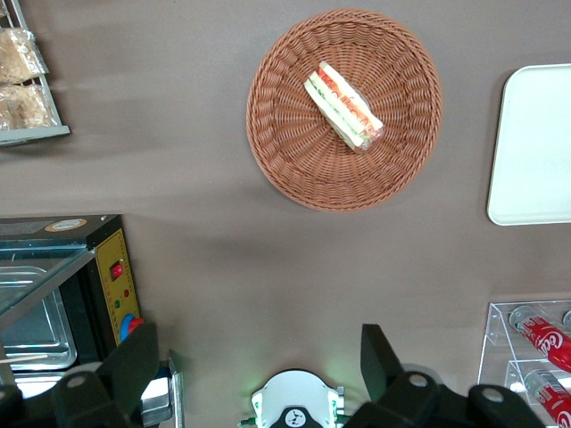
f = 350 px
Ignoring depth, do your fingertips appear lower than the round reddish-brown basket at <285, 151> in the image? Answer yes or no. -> Yes.
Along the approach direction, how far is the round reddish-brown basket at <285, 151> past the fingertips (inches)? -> I'd say 17.1 inches.
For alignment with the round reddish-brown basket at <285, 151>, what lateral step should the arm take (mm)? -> From here, 11 millimeters right.
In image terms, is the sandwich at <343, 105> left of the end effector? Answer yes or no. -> no
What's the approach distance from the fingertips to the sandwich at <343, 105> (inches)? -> The sandwich at <343, 105> is 13.1 inches ahead.
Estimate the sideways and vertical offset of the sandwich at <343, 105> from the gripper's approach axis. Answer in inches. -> Move the gripper 3.5 inches right and 6.0 inches up.
